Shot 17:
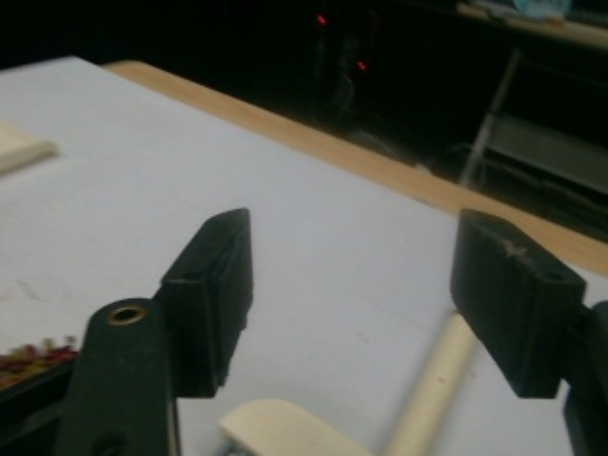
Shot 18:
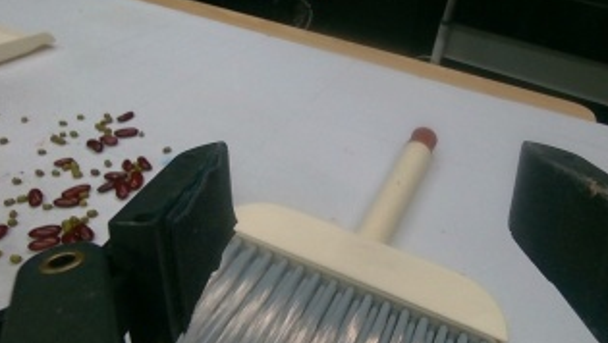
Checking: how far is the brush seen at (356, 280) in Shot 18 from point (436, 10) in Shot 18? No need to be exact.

169 cm

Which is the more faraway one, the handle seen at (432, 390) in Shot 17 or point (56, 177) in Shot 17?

point (56, 177) in Shot 17

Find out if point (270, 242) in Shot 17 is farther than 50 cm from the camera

no

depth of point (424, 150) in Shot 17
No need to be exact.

188 cm

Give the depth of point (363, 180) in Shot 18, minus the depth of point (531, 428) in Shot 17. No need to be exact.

8 cm

